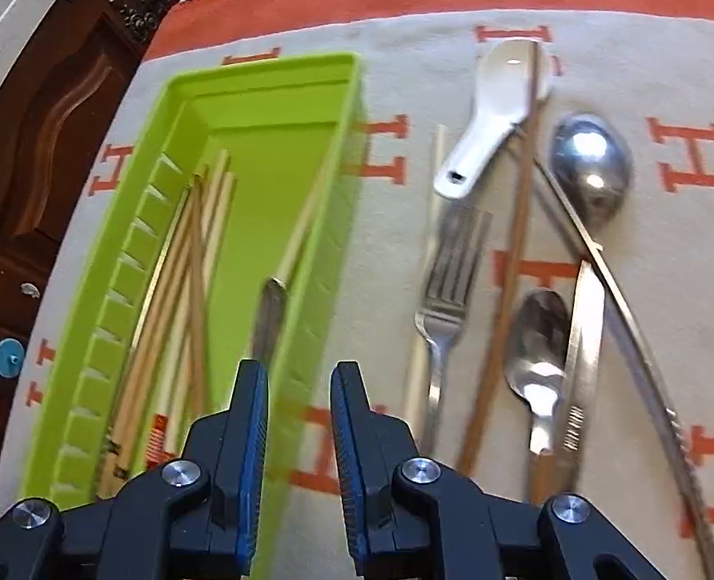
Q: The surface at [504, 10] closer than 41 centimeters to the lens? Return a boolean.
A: true
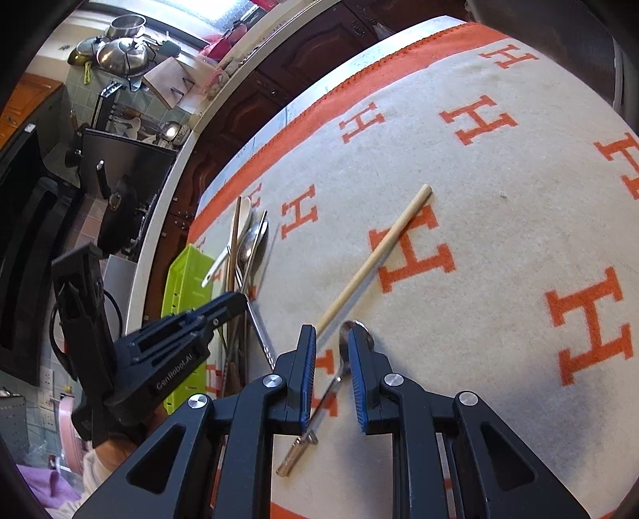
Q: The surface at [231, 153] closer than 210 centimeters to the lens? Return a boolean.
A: true
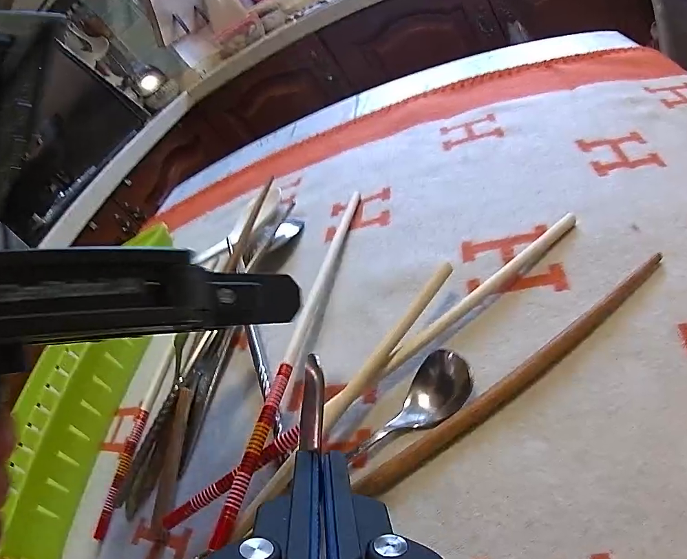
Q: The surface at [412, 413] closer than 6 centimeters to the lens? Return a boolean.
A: false
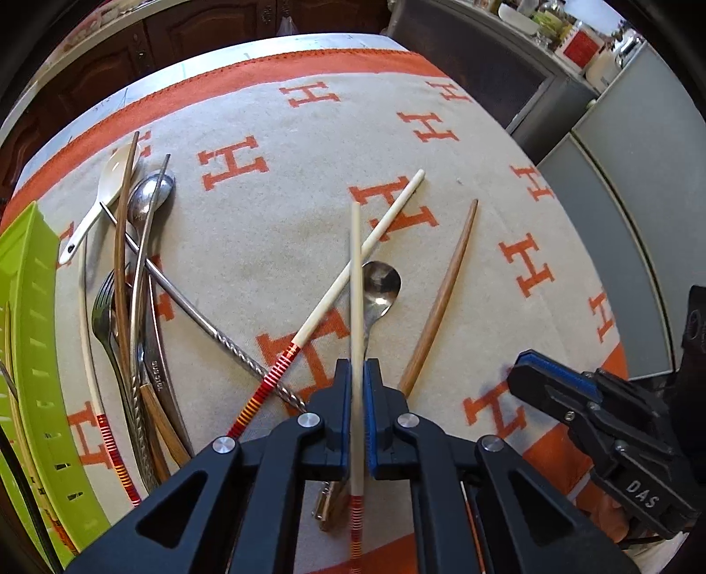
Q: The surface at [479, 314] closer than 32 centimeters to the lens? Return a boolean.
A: true
